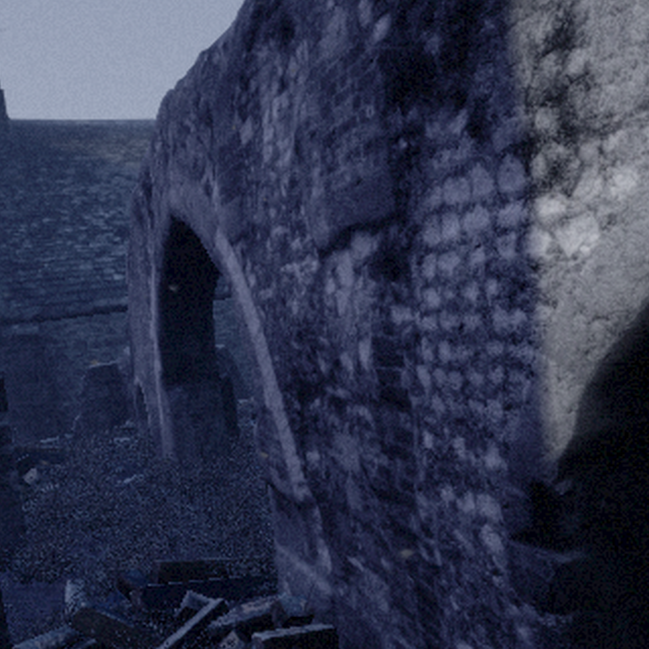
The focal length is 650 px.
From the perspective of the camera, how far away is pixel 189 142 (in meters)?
5.88

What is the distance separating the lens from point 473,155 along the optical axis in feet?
7.79

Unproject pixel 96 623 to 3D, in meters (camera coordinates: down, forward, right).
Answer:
(2.12, 4.47, -1.62)

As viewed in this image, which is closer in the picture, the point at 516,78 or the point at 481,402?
the point at 516,78

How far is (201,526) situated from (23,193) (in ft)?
45.9

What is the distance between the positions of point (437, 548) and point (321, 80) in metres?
2.38

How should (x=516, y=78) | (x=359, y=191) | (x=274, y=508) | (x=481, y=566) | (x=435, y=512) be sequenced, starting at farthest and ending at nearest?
(x=274, y=508)
(x=359, y=191)
(x=435, y=512)
(x=481, y=566)
(x=516, y=78)

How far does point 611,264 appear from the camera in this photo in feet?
6.18

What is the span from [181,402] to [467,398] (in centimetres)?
723

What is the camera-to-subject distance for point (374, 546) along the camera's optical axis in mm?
3708

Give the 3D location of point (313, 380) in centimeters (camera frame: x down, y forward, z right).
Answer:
(36, 413, -8)

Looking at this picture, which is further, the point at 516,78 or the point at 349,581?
the point at 349,581

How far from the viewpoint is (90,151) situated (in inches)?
796

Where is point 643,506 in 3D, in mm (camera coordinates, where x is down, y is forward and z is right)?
(660, 2377, 1153)

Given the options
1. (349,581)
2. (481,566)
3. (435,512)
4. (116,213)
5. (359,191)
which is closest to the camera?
(481,566)

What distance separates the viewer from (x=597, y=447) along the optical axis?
87.4 inches

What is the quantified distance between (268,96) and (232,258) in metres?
1.46

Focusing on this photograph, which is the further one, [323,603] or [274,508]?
[274,508]

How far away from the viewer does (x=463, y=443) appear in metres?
2.65

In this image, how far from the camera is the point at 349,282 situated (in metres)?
3.43

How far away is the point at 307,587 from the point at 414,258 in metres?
2.83

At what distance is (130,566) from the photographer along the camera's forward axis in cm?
606

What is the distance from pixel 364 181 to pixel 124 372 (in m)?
11.1
